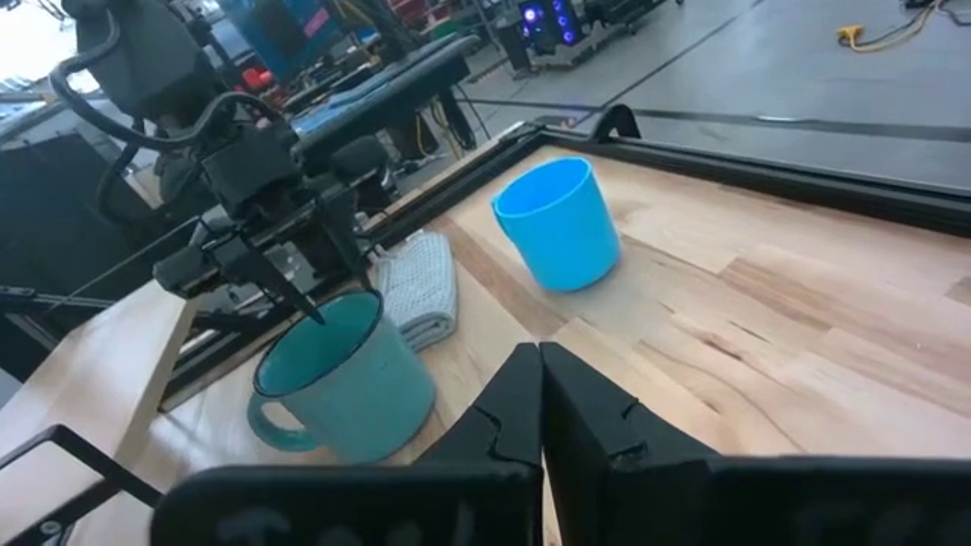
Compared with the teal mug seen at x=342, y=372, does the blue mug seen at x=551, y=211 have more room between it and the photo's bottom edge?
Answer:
yes
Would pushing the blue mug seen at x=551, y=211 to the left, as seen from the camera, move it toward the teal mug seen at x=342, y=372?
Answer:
yes
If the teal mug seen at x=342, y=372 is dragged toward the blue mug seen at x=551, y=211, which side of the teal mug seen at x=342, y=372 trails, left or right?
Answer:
left
